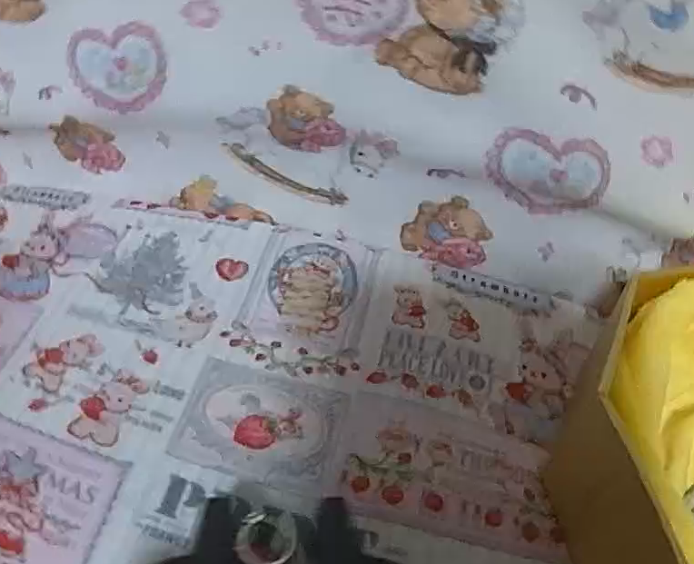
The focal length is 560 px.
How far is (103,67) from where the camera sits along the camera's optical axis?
15.3cm

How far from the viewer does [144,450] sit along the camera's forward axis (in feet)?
0.42

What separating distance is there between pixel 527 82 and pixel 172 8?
0.319ft

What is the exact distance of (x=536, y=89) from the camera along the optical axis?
13.6cm

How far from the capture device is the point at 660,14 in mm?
113

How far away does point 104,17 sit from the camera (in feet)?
0.47

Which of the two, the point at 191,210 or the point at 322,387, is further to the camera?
the point at 191,210

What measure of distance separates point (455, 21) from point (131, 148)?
0.383ft

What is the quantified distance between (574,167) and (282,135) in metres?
0.09

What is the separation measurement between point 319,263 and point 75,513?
0.348 feet

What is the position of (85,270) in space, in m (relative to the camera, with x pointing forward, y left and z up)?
(0.170, 0.086, 0.006)

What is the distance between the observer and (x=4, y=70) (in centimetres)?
15.7

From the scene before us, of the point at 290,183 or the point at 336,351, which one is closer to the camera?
the point at 336,351

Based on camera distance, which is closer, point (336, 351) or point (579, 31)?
point (579, 31)

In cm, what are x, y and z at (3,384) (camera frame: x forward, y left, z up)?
(13.6, 9.8, -2.7)

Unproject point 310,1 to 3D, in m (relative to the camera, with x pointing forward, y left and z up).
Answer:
(0.132, 0.007, 0.074)

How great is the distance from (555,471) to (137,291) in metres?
0.13

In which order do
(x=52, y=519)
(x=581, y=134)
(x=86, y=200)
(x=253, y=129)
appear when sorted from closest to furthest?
1. (x=52, y=519)
2. (x=581, y=134)
3. (x=253, y=129)
4. (x=86, y=200)

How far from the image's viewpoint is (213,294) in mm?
168

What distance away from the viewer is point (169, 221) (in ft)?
0.62

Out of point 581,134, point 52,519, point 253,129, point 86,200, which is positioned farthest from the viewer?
point 86,200

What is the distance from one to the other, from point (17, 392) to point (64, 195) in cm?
9.2

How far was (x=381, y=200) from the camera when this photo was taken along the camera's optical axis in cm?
17.6
